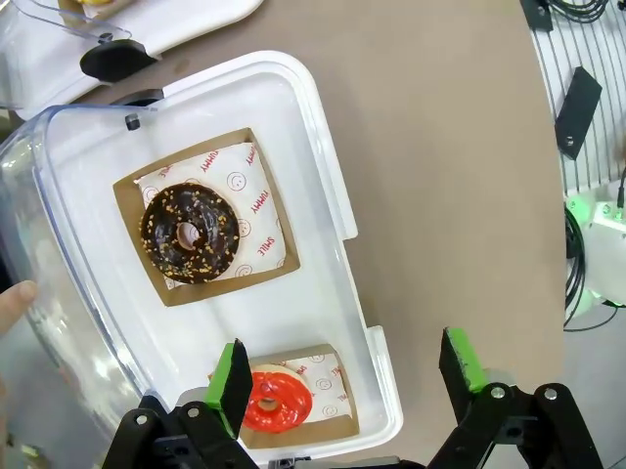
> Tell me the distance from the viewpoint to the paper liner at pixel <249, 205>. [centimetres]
32.4
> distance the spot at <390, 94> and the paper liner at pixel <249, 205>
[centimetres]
16.6
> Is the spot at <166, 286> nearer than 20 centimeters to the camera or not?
nope
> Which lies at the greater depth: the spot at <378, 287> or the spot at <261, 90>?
spot at <378, 287>
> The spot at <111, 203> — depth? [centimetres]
32.3
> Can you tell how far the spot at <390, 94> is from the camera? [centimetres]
30.1
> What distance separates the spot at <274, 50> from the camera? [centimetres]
28.8
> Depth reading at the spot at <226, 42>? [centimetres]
28.4
